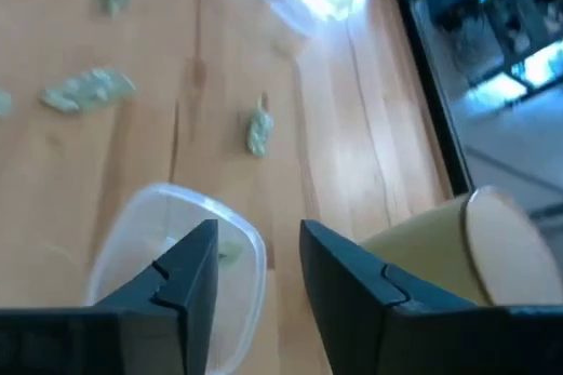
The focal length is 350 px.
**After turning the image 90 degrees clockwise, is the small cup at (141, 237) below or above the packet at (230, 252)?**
above

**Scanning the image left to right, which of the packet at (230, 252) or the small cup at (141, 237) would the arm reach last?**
the packet

